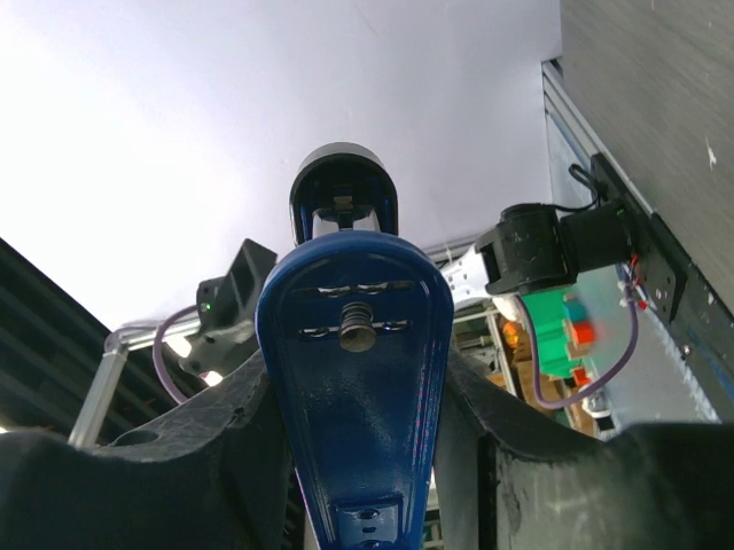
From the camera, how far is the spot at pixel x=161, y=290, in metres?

Approx. 0.963 metres

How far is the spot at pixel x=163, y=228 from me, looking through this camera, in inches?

Approx. 33.7 inches

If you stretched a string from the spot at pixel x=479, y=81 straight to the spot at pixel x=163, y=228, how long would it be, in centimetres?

Approx. 56.7 centimetres

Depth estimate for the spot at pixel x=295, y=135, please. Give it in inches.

Approx. 29.4 inches

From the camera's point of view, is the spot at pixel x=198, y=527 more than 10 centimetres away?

No

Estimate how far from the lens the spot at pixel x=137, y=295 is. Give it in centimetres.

Approx. 96.6 centimetres

